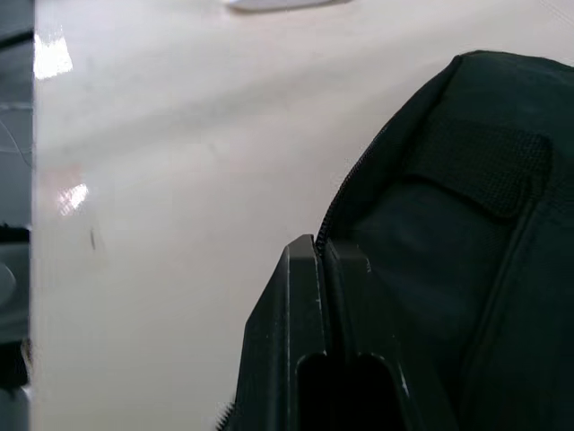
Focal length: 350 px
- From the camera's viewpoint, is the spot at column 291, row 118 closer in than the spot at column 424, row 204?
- no
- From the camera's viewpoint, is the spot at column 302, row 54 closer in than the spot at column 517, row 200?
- no
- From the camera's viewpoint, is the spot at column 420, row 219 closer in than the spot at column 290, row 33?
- yes
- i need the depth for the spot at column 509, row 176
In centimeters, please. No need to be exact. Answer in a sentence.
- The estimated depth of the spot at column 509, row 176 from the camera is 11cm.
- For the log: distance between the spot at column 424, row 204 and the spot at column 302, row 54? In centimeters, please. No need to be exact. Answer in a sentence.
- The actual distance between the spot at column 424, row 204 and the spot at column 302, row 54 is close to 17cm.
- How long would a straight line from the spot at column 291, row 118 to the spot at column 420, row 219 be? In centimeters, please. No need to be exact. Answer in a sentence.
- The actual distance between the spot at column 291, row 118 and the spot at column 420, row 219 is close to 12cm.
